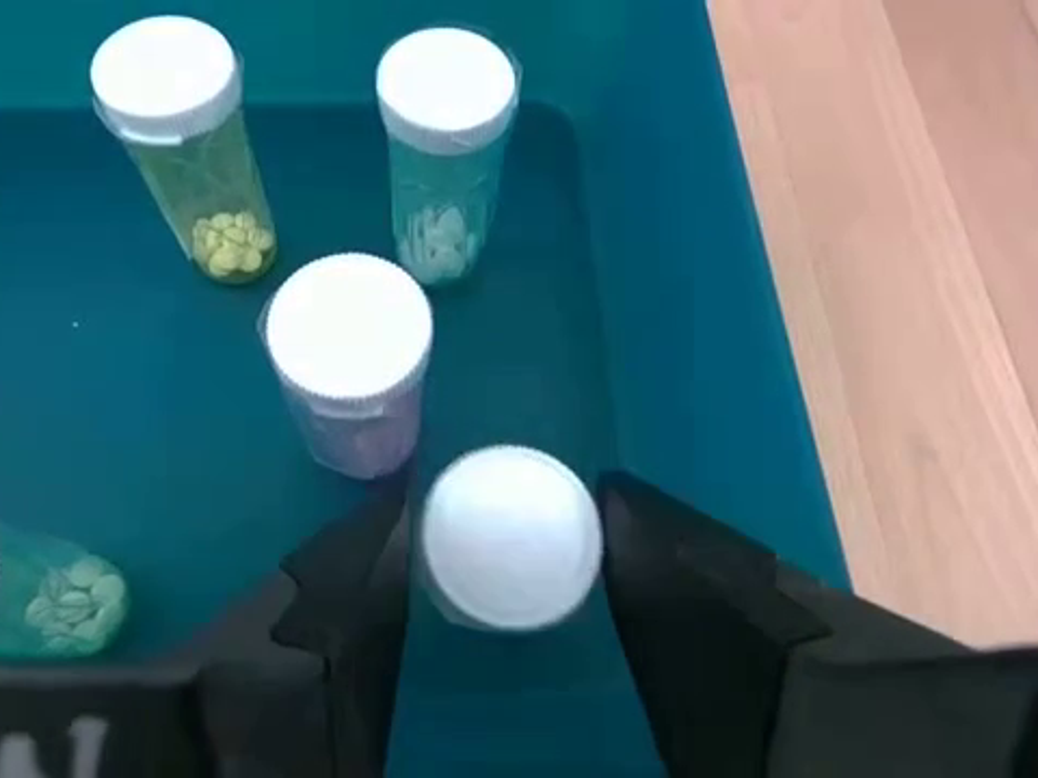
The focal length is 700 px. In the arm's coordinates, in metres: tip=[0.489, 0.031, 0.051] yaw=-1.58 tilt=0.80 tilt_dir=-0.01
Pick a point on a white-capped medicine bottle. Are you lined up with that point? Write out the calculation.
White-capped medicine bottle: pixel (513, 537)
Going straight down, the gripper lands at: (516, 506)
Offset right in the image ≈ -0.001 m
Offset up in the image ≈ -0.006 m
Image right, in the arm's axes = (cos(yaw), sin(yaw)) = (cos(-1.58), sin(-1.58)) = (-0.009, -1.000)
Image up, in the arm's axes = (-sin(yaw), cos(yaw)) = (1.000, -0.009)
Move = offset right * image right + offset up * image up = -0.001 * (-0.009, -1.000) + (-0.006) * (1.000, -0.009) = (-0.006, 0.001) m
New position = tip + move = (0.489, 0.031) + (-0.006, 0.001) = (0.483, 0.032) m
Distance to move = sqrt((-0.006)^2 + 0.001^2) = 0.006 m
Lined up (within 0.02 m)? 0.006 < 0.02, so yes
